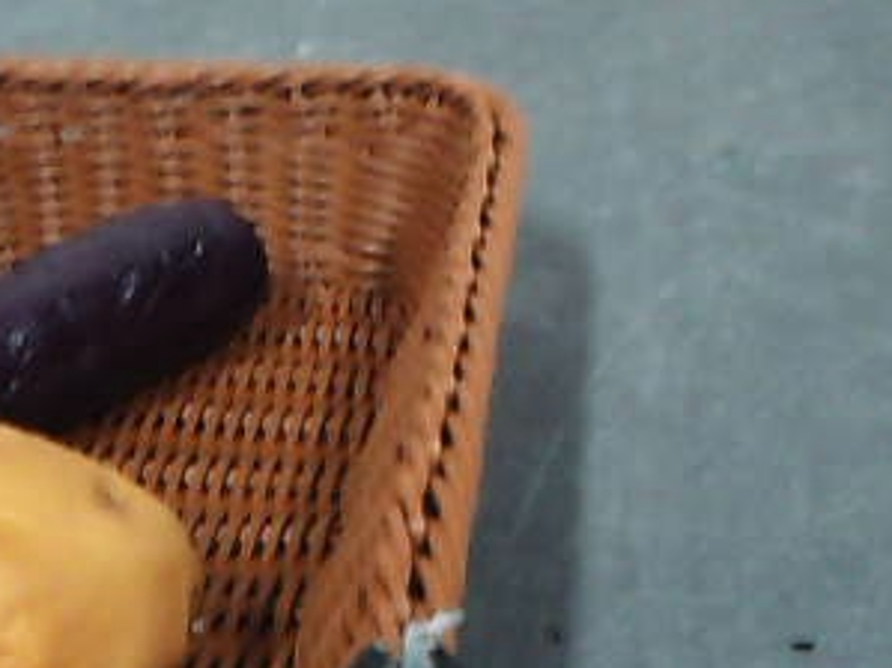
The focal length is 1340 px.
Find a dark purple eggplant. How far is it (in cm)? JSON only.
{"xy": [120, 305], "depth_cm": 31.8}
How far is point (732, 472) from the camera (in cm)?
33.5
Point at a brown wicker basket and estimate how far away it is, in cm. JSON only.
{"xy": [314, 454], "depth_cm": 32.7}
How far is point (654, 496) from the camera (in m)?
0.328
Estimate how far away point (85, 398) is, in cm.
31.5
